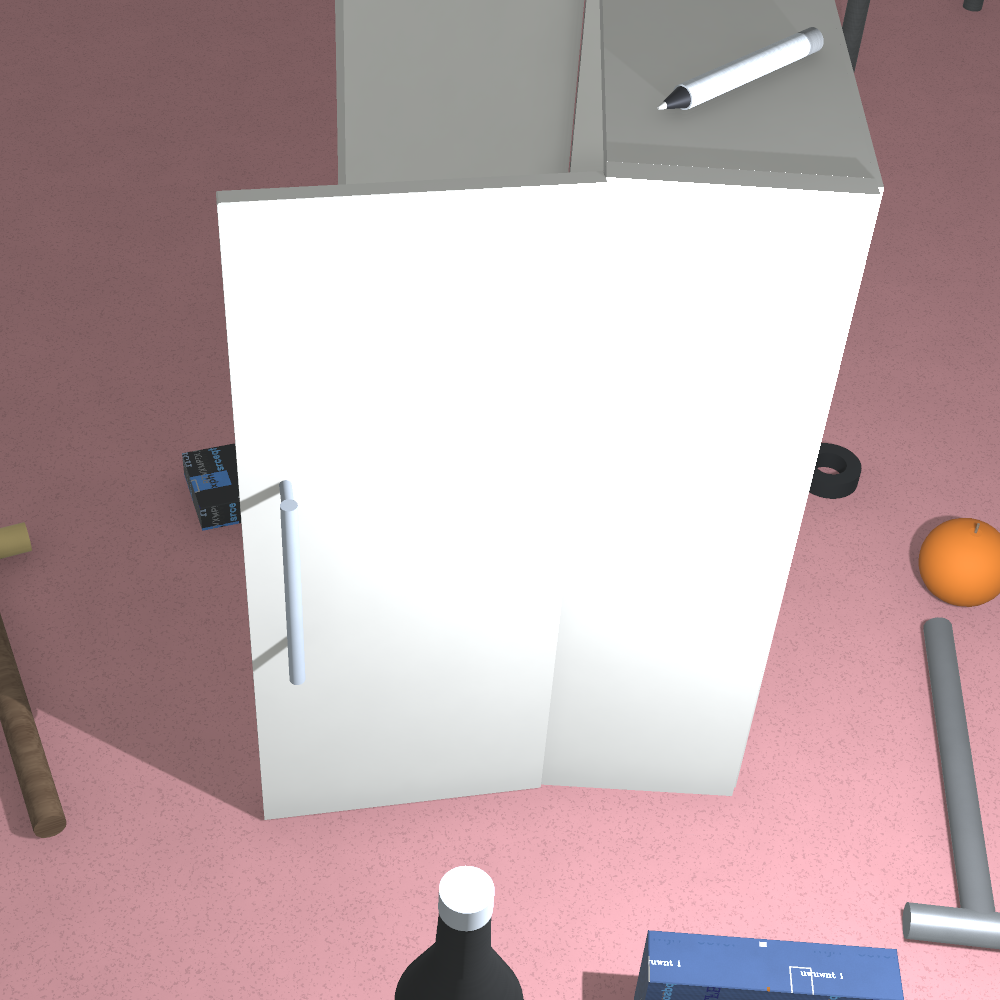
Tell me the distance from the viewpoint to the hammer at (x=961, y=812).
1.26 m.

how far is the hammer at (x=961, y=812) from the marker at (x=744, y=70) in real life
0.62 m.

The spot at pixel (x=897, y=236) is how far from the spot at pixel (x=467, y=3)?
0.83 m.

